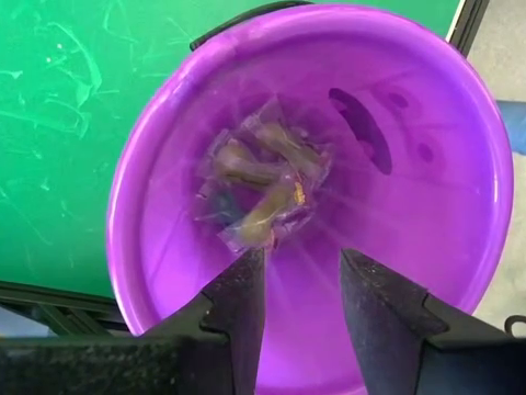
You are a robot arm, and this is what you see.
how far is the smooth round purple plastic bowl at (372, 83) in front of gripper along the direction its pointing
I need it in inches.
about 3.1 inches
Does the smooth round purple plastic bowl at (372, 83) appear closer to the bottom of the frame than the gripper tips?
no
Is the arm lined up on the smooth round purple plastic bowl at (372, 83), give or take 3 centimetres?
no
